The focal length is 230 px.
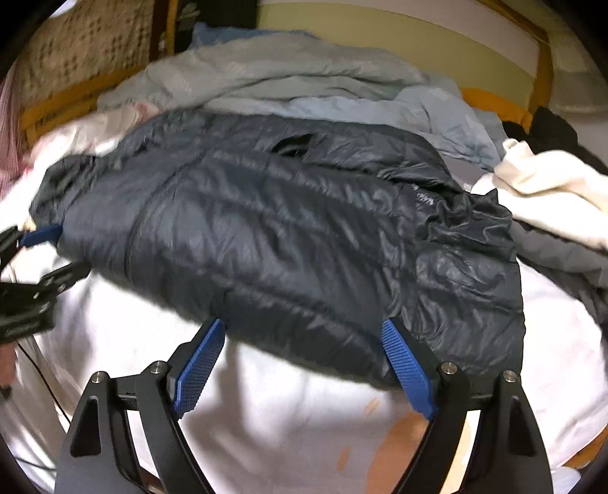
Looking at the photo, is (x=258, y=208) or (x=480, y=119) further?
(x=480, y=119)

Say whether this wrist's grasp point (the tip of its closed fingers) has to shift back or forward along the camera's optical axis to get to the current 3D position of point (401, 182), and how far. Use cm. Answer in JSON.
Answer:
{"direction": "forward", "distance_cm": 5.6}

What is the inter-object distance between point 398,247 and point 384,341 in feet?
0.208

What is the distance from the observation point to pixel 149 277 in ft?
0.416

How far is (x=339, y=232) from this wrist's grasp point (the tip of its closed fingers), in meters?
0.058

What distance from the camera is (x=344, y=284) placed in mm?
124

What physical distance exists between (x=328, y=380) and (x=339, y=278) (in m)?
0.065

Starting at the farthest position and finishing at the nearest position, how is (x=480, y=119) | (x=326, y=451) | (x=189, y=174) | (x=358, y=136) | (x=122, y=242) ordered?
(x=480, y=119) → (x=358, y=136) → (x=189, y=174) → (x=122, y=242) → (x=326, y=451)

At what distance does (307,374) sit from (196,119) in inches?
16.09

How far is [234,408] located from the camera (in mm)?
113

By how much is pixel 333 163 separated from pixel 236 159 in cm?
9.0

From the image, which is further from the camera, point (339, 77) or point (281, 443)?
point (339, 77)

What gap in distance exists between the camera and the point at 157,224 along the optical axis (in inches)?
4.95

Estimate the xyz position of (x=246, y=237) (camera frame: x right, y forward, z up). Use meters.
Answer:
(-0.032, 0.129, 0.011)

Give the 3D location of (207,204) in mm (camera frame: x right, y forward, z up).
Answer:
(-61, 137, 33)

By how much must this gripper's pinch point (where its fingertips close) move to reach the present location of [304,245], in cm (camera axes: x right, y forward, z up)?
(0.0, 0.4, 4.3)

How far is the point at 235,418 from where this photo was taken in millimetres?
109

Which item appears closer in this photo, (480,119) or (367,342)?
(367,342)

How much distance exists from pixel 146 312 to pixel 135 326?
0.046 feet

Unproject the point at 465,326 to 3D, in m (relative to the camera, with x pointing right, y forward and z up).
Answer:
(0.098, 0.112, -0.043)

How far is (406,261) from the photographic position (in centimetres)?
13.8

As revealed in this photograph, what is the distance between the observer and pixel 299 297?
11.7 centimetres

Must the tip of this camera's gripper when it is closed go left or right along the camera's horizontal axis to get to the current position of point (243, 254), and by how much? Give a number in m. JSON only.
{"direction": "left", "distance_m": 0.034}

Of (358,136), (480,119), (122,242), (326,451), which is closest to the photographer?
(326,451)

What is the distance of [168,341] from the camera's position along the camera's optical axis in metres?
0.131

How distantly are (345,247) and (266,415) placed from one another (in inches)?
4.41

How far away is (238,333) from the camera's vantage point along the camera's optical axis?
0.131 meters
